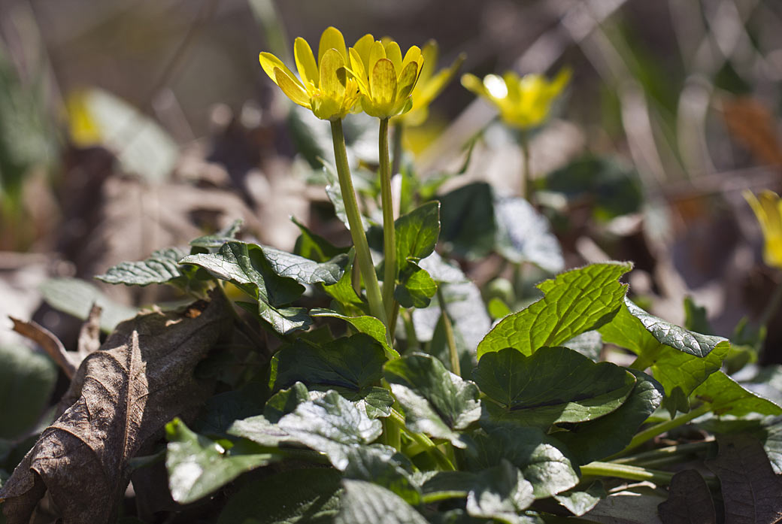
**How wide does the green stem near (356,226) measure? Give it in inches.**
0.1 inches

